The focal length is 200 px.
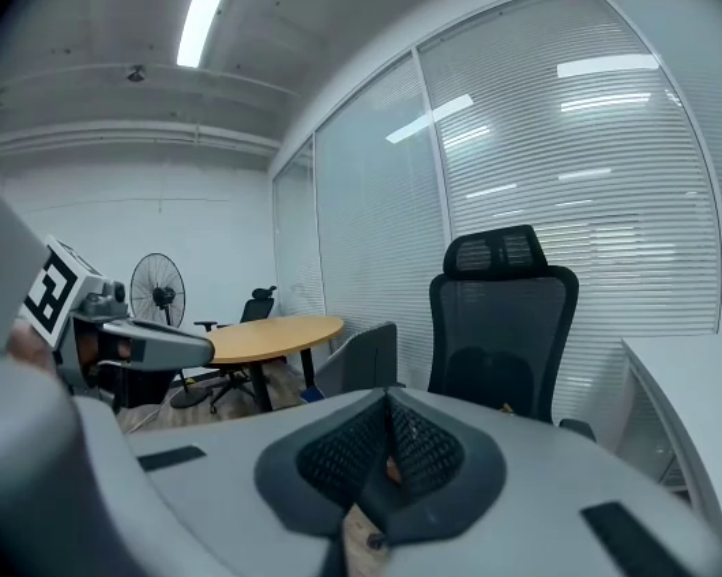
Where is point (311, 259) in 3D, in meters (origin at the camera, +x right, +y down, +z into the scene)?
(-0.448, -0.260, 1.832)

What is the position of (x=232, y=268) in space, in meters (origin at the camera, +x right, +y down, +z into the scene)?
(-1.601, -0.239, 2.381)

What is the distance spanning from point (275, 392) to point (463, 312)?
6.567 feet

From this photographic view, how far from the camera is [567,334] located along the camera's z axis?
0.418 meters

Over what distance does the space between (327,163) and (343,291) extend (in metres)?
1.059

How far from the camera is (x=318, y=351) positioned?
1899 mm

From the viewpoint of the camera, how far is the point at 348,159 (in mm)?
1342

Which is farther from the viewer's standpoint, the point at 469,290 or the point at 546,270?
the point at 469,290

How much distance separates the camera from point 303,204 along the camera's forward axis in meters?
1.902

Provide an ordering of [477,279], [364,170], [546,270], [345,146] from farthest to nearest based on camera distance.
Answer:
1. [345,146]
2. [364,170]
3. [477,279]
4. [546,270]

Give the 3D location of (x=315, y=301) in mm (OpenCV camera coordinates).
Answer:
(-410, 116, 1841)

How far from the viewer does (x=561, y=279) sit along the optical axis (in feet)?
1.482

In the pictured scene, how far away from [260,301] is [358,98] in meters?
2.153

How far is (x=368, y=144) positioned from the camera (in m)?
1.182

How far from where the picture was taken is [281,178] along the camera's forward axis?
234.6 centimetres

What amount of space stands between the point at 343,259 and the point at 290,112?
221.9cm

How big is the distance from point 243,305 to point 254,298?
0.257 metres

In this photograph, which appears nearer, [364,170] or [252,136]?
[364,170]

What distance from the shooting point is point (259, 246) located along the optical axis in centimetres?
259.0

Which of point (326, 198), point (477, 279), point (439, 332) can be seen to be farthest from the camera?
point (326, 198)

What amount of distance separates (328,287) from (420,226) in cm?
92.1

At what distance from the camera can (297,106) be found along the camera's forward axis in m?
1.937

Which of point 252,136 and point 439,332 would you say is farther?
point 252,136
